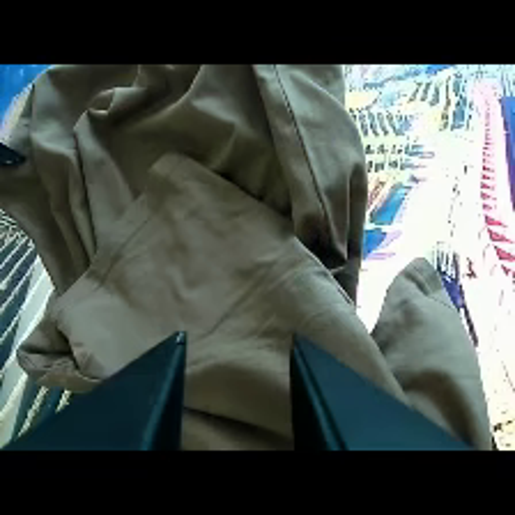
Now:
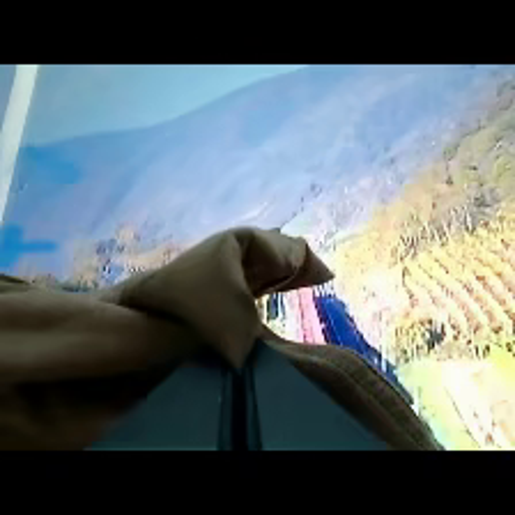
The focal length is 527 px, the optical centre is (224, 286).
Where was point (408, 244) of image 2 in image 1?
out of view
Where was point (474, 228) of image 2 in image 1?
out of view
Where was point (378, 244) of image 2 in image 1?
out of view
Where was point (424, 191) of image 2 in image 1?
out of view
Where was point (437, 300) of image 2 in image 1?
out of view
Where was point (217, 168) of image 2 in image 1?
out of view
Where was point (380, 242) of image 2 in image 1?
out of view
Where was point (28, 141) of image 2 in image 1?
out of view
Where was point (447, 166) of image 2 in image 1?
out of view
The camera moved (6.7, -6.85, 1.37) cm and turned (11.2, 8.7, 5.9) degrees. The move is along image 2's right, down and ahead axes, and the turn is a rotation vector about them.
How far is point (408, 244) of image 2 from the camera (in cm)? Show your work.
Same point in image 1: out of view, so can't triangulate
Estimated depth ≈ 35.5 cm
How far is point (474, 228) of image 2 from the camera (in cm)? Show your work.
Same point in image 1: out of view, so can't triangulate
Estimated depth ≈ 34.3 cm
